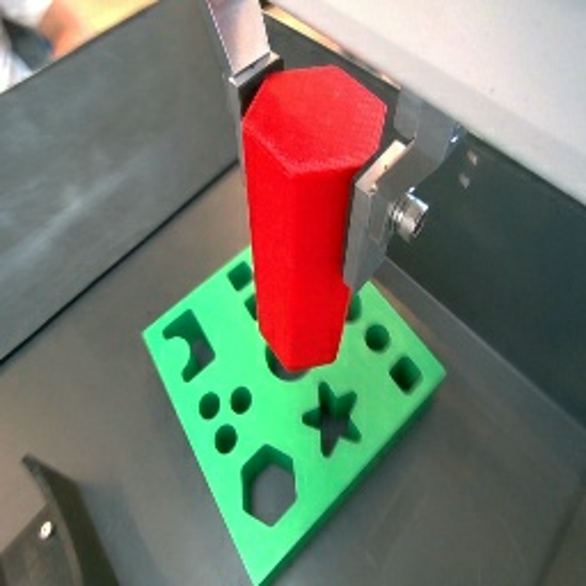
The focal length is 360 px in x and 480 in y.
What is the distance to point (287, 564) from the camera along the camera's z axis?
321mm

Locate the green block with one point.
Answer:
(394,378)

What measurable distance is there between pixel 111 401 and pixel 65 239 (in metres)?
0.18

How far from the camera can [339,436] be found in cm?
37.5

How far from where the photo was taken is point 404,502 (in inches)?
13.80

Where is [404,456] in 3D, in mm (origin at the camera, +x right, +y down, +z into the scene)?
(122, 128, 370)

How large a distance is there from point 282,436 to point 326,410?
67 mm

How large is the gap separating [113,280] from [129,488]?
0.22m

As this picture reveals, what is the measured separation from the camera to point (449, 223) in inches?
14.93

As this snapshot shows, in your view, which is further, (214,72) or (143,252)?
(214,72)

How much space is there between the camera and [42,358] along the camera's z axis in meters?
0.45

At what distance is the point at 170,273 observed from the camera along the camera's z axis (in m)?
0.50

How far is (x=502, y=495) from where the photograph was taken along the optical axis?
13.66 inches

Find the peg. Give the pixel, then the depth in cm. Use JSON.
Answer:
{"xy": [298, 232], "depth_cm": 12.3}

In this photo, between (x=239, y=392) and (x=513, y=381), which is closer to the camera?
(x=239, y=392)

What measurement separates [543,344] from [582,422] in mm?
77

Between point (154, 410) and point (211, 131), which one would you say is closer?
point (154, 410)

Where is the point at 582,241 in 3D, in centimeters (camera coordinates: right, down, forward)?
(24.1, -3.1, 28.8)

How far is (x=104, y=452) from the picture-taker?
394mm
